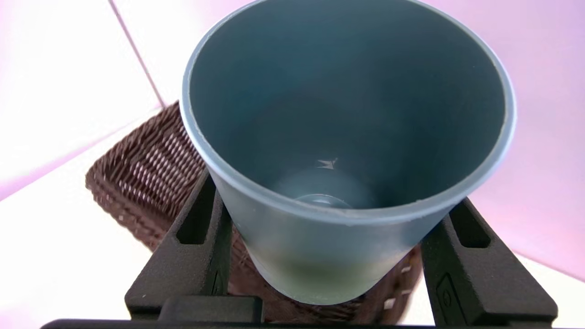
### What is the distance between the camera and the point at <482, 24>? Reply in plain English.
The z-distance from the camera to the point at <482, 24> is 18.3 cm.

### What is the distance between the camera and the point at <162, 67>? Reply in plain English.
The z-distance from the camera to the point at <162, 67> is 48.2 cm.

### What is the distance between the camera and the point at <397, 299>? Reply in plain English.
The z-distance from the camera to the point at <397, 299> is 15.7 cm.

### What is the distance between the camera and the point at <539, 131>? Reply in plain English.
The z-distance from the camera to the point at <539, 131> is 20.2 cm.

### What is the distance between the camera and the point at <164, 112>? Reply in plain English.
The z-distance from the camera to the point at <164, 112> is 32.6 cm.

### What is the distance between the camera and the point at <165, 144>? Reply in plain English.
The z-distance from the camera to the point at <165, 144> is 33.0 cm.

